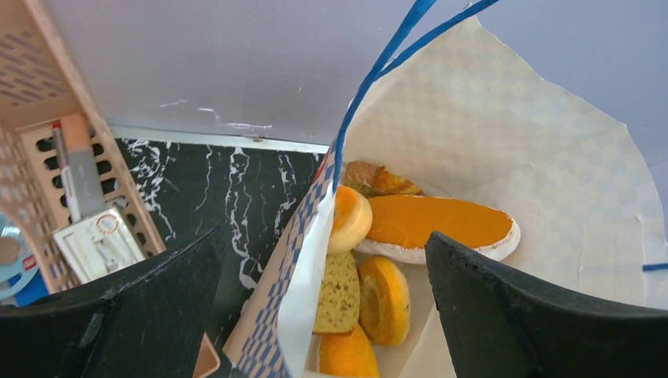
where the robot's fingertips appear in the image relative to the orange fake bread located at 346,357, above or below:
above
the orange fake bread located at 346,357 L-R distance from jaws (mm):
right by 21
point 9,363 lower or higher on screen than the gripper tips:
lower
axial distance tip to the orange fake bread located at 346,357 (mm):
11
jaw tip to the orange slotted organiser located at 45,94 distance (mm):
355
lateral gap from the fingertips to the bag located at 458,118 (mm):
right by 117
